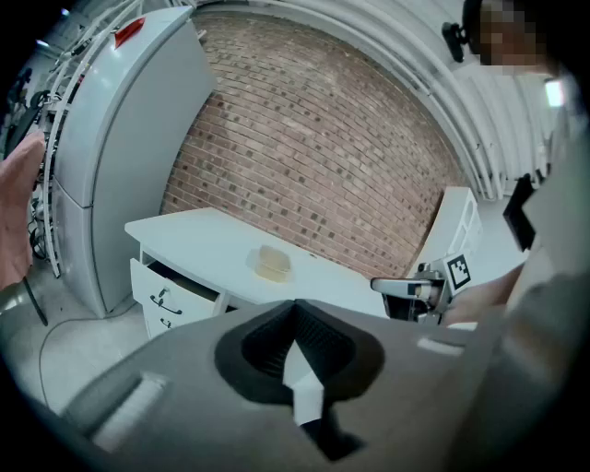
(1) In three-dimensional space, how far apart are the spot at pixel (409, 256) and the spot at pixel (393, 194), in millimetres?
Solution: 706 millimetres
(2) please estimate depth for the spot at pixel (414, 246)
In millimetres, please.
Solution: 1162 millimetres
(3) Would you say the spot at pixel (279, 260) or the spot at pixel (409, 256) is farther from the camera?
Solution: the spot at pixel (409, 256)
(4) Guess how far the spot at pixel (285, 271) is from the lens. In millimetres, please.
Solution: 425 millimetres
(5) Give the 3D distance separating the spot at pixel (285, 271) and the spot at pixel (342, 318). In millimetres, please.
Solution: 362 millimetres
(6) Judge whether the spot at pixel (393, 194) lies more than 600 millimetres away from the camera. Yes or no?
Solution: yes
(7) Check whether the spot at pixel (342, 318) lies at a greater depth than the spot at pixel (274, 173). Yes or no?
Solution: no
(8) How far is it from the spot at pixel (274, 173) over to the spot at pixel (279, 260), in millimetres?
Solution: 565 millimetres
